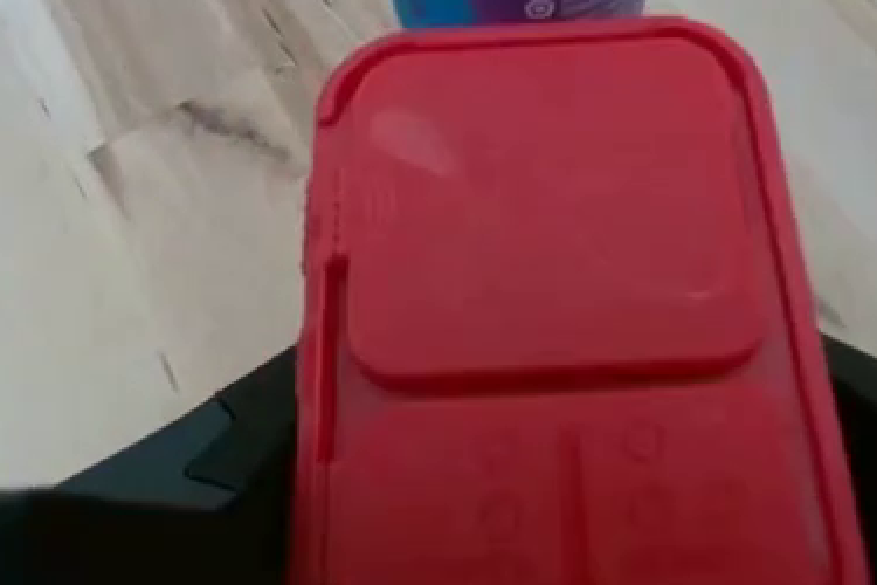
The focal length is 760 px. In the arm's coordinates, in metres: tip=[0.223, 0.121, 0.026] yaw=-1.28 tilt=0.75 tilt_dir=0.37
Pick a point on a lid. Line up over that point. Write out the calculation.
Lid: at (557, 291)
Spot straight below the gripper: (575, 340)
Gap right in the image ≈ -0.002 m
Gap up in the image ≈ -0.005 m (measured parallel to the ground, though from here the point appears above the landing spot)
Image right, in the arm's axes = (cos(yaw), sin(yaw)) = (cos(-1.28), sin(-1.28)) = (0.287, -0.958)
Image up, in the arm's axes = (-sin(yaw), cos(yaw)) = (0.958, 0.287)
Move = gap right · image right + gap up · image up = -0.002 · (0.287, -0.958) + (-0.005) · (0.958, 0.287) = (-0.005, 0.000) m
New position = tip + move = (0.223, 0.121) + (-0.005, 0.000) = (0.218, 0.121) m
Length of the move = √((-0.005)² + 0.000²) = 0.005 m
Lined up before the move (within 0.02 m)? 0.005 < 0.02, so yes
